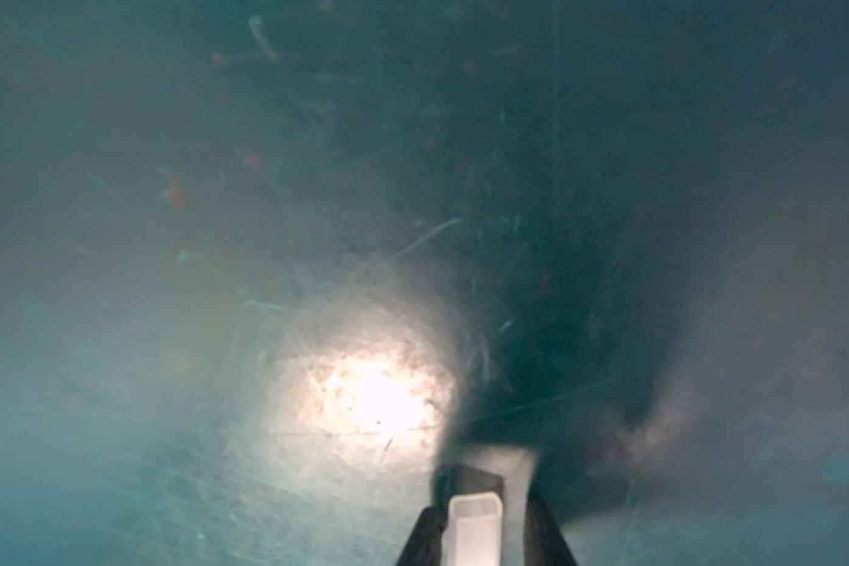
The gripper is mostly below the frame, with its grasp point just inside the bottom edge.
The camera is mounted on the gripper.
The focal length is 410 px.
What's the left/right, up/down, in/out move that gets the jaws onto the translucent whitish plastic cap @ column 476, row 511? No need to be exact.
0 cm left / 1 cm up / 0 cm back

